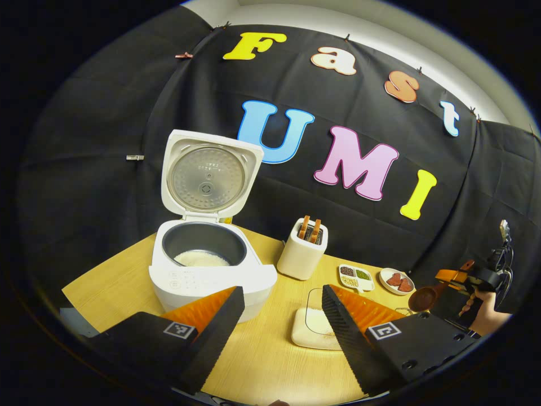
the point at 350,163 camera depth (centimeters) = 70.5
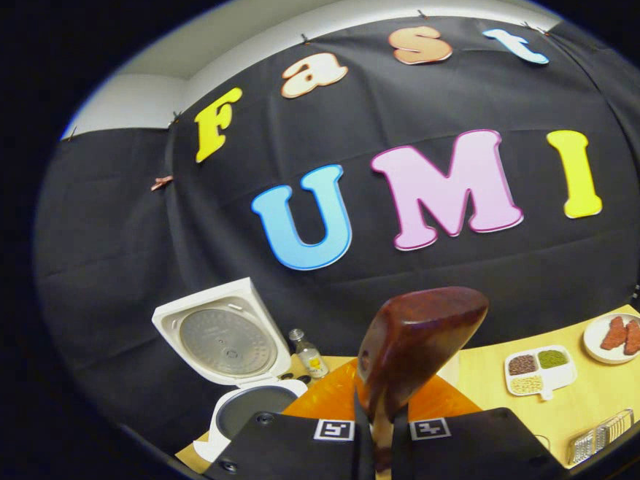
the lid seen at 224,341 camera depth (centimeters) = 38.8
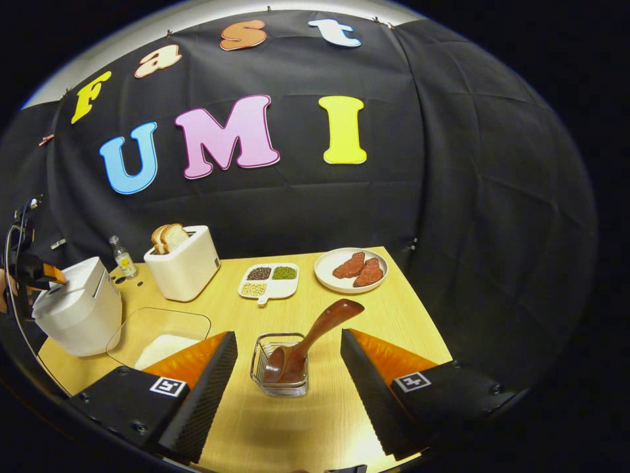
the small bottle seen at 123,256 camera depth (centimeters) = 51.1
